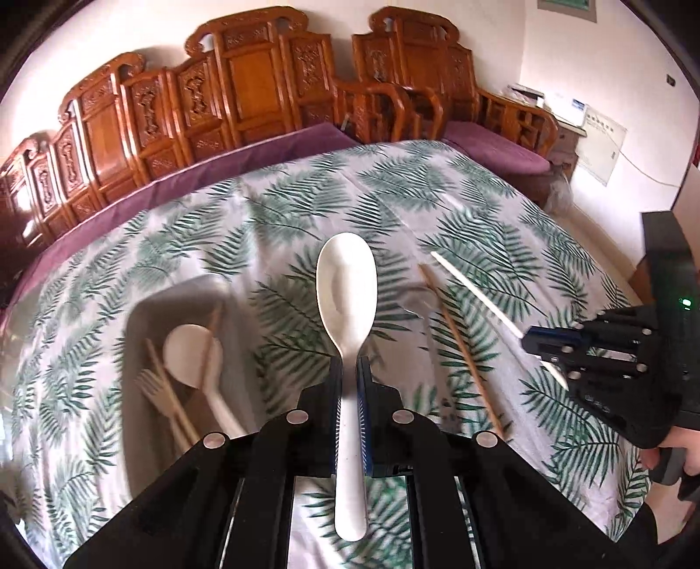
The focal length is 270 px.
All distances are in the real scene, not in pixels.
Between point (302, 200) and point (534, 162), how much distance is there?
99.6cm

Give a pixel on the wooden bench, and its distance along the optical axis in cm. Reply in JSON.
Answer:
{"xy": [245, 88], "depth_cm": 78.7}

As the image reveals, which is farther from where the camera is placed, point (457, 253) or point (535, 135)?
point (535, 135)

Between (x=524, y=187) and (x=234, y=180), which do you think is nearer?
(x=234, y=180)

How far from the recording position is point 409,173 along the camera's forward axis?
17.86 inches

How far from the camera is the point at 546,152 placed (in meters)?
0.847

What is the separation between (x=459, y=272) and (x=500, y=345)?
0.329ft

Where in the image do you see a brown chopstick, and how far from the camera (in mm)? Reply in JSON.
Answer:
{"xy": [461, 345], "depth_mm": 236}

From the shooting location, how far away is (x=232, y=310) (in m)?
0.268

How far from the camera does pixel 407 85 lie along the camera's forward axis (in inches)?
38.20

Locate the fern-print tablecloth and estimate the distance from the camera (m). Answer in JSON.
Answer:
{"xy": [280, 210], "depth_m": 0.385}

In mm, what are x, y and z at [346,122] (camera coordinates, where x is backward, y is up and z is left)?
(-906, 697, 12)

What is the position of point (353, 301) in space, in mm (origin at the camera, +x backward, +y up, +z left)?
(-152, -2, -2)

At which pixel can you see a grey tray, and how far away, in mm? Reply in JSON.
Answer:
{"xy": [145, 315], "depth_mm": 216}

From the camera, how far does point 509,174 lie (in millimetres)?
784

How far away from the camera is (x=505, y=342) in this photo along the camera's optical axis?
0.237 m

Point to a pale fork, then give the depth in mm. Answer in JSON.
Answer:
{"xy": [153, 390], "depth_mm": 191}

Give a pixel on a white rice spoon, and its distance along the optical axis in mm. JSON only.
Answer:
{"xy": [347, 298], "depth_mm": 153}

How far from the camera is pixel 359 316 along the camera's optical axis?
148mm

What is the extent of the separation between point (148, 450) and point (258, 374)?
0.423ft

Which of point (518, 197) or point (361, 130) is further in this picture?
point (361, 130)

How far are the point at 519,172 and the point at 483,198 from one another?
2.092ft

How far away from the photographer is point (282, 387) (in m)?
0.219
